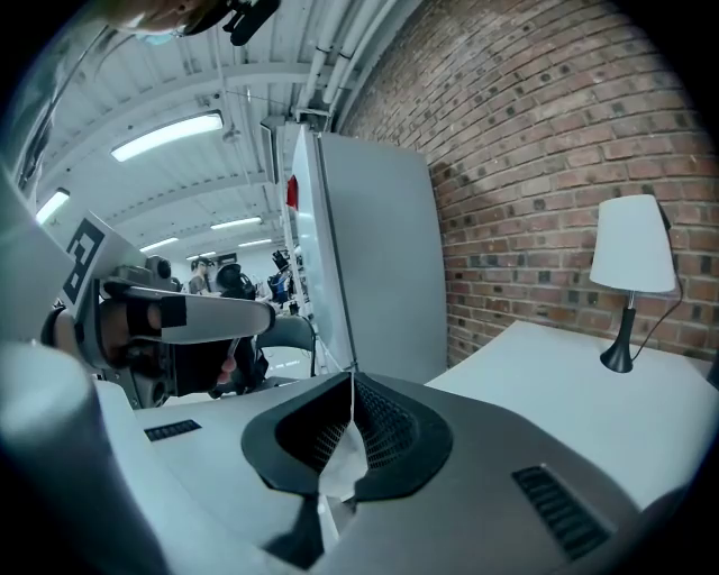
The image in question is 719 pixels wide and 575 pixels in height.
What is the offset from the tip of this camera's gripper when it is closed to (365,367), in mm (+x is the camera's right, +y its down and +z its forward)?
(32, 239, 482)

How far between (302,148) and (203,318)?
0.623 m

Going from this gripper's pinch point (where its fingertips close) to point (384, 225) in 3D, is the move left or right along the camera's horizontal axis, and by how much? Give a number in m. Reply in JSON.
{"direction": "right", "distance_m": 0.099}

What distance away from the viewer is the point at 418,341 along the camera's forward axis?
68.3cm

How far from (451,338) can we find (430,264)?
44.2 centimetres

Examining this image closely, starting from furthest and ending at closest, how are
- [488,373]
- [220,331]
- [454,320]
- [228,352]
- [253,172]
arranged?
[253,172]
[454,320]
[488,373]
[228,352]
[220,331]

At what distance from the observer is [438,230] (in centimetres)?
68.7

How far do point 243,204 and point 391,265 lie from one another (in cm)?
407.2

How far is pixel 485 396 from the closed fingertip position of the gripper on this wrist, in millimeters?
344

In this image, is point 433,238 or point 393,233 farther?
point 433,238

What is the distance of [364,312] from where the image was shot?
570mm

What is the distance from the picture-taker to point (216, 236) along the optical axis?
131.68 inches

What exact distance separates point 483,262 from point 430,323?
0.341 meters

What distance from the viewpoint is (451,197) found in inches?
25.90

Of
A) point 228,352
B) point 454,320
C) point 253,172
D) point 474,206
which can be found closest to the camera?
point 228,352

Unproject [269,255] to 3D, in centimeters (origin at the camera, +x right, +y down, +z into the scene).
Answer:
(-219.3, -79.7, 385.5)

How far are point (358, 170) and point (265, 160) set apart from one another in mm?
2187

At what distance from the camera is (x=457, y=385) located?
31.3 cm

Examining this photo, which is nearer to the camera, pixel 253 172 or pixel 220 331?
pixel 220 331

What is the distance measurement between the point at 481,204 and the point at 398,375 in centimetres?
76.7

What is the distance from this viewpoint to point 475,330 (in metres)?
0.682

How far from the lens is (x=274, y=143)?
1.467 meters

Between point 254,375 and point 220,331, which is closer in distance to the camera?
point 220,331

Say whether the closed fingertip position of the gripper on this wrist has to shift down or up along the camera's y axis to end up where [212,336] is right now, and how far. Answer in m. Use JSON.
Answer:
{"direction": "up", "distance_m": 0.021}

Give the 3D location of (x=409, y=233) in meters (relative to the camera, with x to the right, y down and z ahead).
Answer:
(0.195, -0.211, 0.623)

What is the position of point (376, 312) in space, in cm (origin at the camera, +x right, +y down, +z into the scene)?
(6.3, 8.7, 59.0)

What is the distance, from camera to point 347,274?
537mm
